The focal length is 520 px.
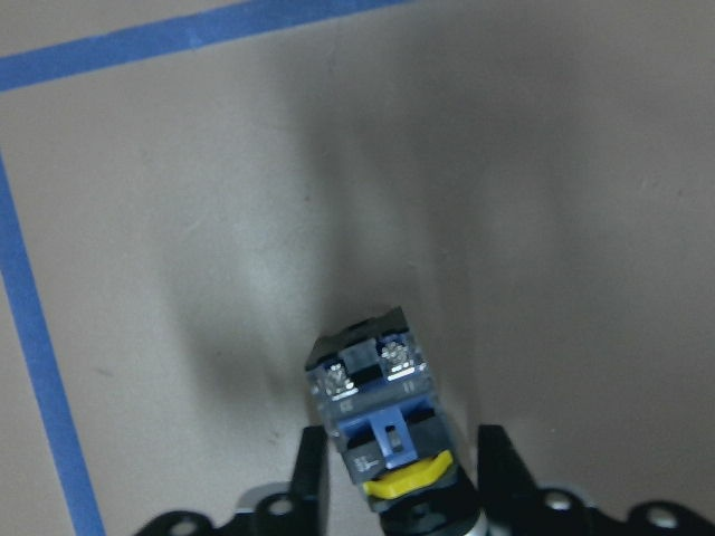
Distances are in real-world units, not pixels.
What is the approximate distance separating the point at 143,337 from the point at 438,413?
9.6cm

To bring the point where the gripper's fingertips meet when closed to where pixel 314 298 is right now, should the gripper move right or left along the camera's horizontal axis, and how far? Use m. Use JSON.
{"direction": "left", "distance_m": 0.027}

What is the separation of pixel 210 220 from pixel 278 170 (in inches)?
1.05

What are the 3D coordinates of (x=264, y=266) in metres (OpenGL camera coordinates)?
(-0.031, 0.001, -0.164)

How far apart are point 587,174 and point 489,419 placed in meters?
0.084

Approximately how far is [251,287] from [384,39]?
0.087 m

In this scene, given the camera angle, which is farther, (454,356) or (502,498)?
(454,356)

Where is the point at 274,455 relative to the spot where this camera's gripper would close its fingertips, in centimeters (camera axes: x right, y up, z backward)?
(-4.1, -0.3, -1.0)

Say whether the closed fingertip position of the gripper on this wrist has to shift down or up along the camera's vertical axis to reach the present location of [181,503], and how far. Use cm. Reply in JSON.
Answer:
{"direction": "down", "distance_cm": 2.0}

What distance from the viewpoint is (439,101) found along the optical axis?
159mm

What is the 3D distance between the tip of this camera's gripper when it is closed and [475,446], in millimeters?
27

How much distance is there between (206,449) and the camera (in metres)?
0.170

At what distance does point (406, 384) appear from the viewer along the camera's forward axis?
13.6cm

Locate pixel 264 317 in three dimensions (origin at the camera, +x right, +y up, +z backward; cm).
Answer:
(-3.1, -1.5, -16.6)

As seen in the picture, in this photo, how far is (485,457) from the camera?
0.132 m

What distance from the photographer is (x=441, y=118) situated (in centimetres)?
16.0

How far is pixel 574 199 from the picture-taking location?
163 millimetres

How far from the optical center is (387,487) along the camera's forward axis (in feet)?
0.390

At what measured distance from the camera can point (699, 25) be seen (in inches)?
6.20

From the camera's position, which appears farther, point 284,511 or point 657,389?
point 657,389

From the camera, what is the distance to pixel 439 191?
162mm

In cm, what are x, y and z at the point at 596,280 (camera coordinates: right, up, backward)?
(7.5, -0.3, -16.5)

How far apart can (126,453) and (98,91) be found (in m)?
0.116

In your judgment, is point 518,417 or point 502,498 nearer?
point 502,498

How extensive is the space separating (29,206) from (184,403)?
0.079m
